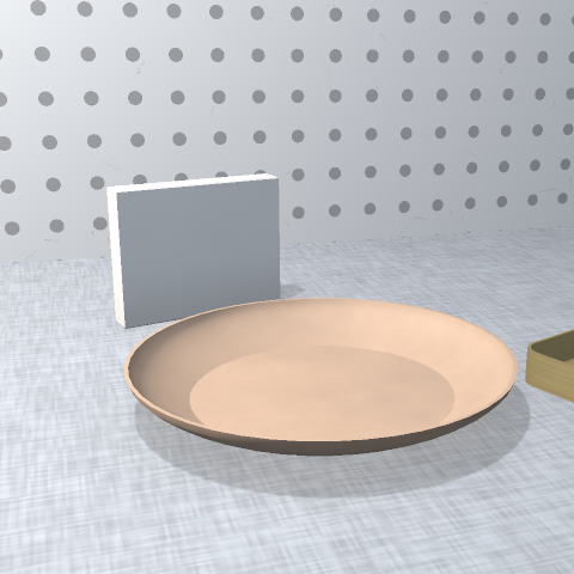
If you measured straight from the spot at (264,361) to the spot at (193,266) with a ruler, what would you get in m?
0.11 meters.
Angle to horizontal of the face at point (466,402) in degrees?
25 degrees.
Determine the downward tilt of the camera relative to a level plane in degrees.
16 degrees.
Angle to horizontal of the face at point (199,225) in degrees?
90 degrees.
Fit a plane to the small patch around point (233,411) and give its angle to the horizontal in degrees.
0 degrees.
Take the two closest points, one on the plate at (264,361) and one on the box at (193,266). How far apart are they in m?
0.06 meters.
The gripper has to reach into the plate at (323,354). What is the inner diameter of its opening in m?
0.18 meters.
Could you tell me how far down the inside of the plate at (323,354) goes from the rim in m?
0.02 meters.
